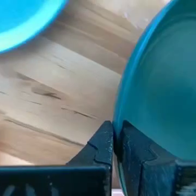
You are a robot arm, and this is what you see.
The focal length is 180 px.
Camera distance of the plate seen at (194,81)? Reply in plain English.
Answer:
Looking through the camera, the plate seen at (194,81) is about 15.1 centimeters away.
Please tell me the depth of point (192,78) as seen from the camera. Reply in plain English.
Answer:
By my estimate, point (192,78) is 14.9 centimeters from the camera.
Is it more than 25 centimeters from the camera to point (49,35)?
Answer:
no
